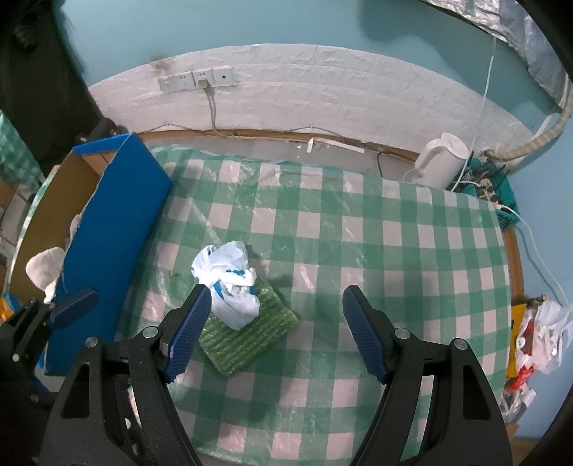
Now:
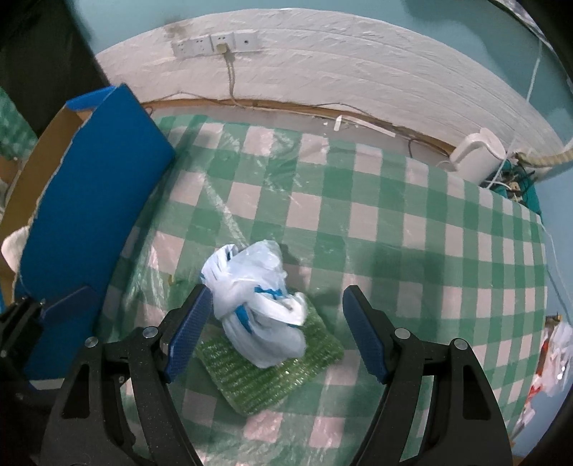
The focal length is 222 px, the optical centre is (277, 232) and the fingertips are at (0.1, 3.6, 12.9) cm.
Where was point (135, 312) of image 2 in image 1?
[144, 300]
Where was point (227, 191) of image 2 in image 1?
[208, 210]
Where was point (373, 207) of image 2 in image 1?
[316, 213]
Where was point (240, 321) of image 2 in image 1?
[217, 292]
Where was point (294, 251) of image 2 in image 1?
[256, 249]
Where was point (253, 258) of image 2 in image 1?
[225, 253]
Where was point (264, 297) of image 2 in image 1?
[232, 275]
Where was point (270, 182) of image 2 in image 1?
[238, 202]
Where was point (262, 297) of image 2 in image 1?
[230, 275]
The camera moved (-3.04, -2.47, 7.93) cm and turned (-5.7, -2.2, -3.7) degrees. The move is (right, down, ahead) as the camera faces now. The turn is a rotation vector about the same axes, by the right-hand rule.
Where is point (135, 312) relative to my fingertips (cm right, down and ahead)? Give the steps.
In image 1: (144, 300)
Lens distortion: too large to triangulate
Estimated depth ≈ 16.7 cm
Right of the camera ≈ -13.2 cm
Down from the camera ≈ 7.5 cm
From the fingertips = (right, down, depth) - fingertips = (-13.2, 7.5, 16.7) - (0.1, 3.6, 12.9) = (-13.3, 3.9, 3.8) cm
Between the fingers? no
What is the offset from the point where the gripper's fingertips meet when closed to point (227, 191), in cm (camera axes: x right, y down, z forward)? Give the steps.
In image 1: (208, 210)
Lens distortion: small
Corrected for the turn = (208, 210) rotated by (5.7, 2.2, 3.7) degrees = (219, 184)
Disparity in x = 219 - 227 = -8 px, too small to triangulate
Estimated depth ≈ 21.2 cm
Right of the camera = (x - centre x) · depth / focal length = (227 - 277) · 21.2 / 222 = -4.8 cm
Down from the camera = (y - centre y) · depth / focal length = (191 - 232) · 21.2 / 222 = -3.9 cm
From the fingertips = (right, down, depth) - fingertips = (-4.8, -3.9, 21.2) - (0.1, 3.6, 12.9) = (-4.9, -7.5, 8.3) cm
Between the fingers? no
